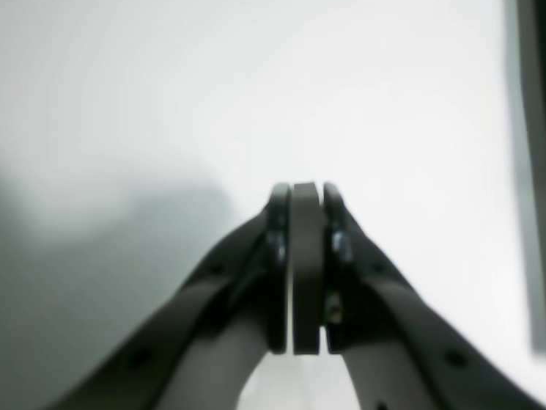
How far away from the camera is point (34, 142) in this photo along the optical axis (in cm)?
19.0

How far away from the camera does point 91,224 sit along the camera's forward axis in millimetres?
183

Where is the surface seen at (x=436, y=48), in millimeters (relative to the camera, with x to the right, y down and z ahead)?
(73, -70, 174)

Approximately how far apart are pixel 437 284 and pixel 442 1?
127mm

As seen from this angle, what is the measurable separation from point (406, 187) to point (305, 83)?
0.214 ft

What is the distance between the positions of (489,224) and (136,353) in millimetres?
152

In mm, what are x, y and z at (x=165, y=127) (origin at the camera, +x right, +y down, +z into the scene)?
(-48, -35, 185)

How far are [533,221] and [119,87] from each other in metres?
0.193

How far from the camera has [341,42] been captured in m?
0.181

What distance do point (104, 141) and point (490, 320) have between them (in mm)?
186

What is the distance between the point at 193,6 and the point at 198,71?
0.106 feet

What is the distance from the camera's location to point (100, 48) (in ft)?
0.634

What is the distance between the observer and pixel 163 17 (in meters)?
0.192

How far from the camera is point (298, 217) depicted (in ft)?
0.334

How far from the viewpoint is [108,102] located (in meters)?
0.190

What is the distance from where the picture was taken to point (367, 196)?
0.172 metres

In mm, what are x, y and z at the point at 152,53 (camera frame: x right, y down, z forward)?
(-56, -70, 190)

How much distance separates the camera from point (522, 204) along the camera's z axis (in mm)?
163
